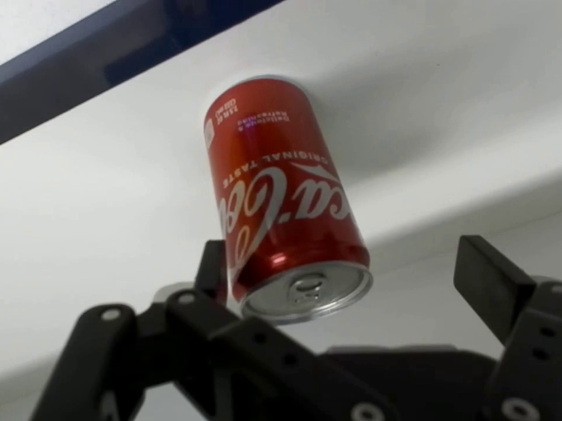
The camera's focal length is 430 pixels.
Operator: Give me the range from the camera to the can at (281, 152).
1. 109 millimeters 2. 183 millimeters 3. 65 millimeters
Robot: 2. 183 millimeters
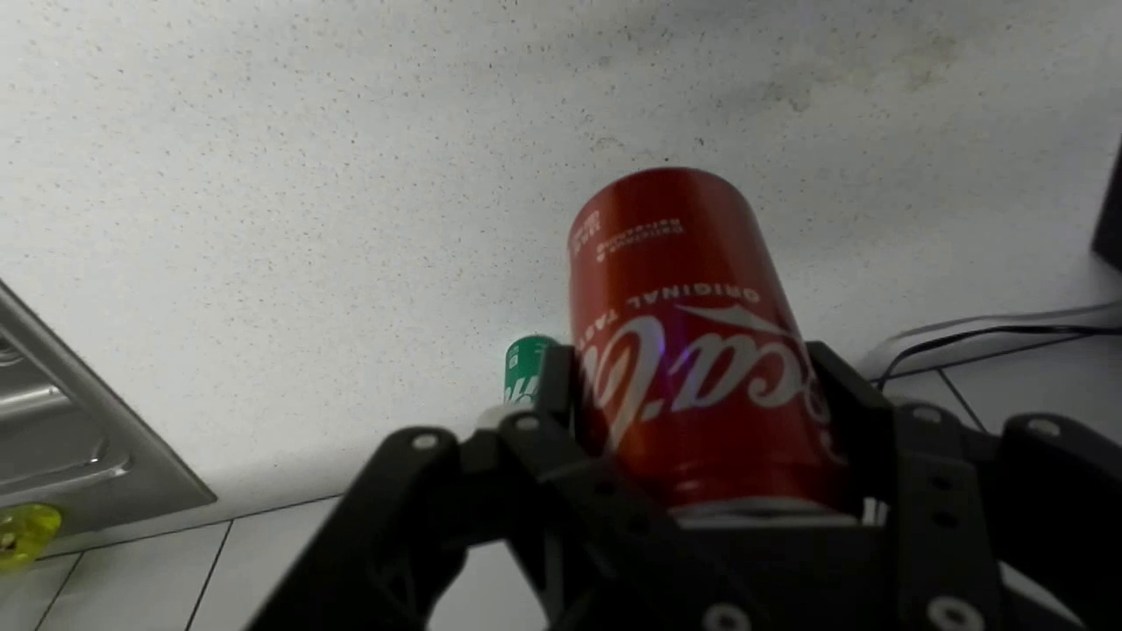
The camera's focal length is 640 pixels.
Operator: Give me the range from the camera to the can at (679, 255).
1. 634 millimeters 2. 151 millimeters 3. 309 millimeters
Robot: 2. 151 millimeters
